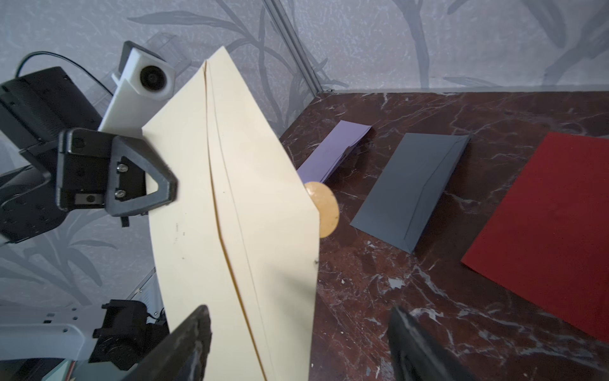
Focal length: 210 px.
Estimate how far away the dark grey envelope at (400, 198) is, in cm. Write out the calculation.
Real size ≈ 21.9 cm
Edges: (380, 239), (434, 134)
Apparent size = sqrt((434 - 380)^2 + (239 - 134)^2) = 118 px
Distance = focal length * real size / apparent size = 210 * 21.9 / 118 = 39.0 cm
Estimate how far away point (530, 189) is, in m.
0.276
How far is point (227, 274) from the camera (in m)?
0.134
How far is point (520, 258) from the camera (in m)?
0.245
